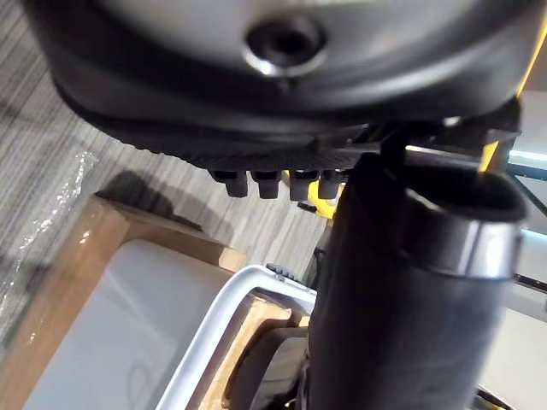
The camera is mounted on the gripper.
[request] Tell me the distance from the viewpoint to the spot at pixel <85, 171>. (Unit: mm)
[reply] About 604 millimetres.
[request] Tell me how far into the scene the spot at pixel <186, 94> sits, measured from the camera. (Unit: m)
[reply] About 0.045 metres.
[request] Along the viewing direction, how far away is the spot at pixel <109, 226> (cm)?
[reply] About 57.0 centimetres.
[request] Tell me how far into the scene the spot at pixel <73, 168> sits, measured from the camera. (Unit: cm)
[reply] About 58.4 centimetres.
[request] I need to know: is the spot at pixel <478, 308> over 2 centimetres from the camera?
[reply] Yep.
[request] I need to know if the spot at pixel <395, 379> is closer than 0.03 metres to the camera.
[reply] Nope.
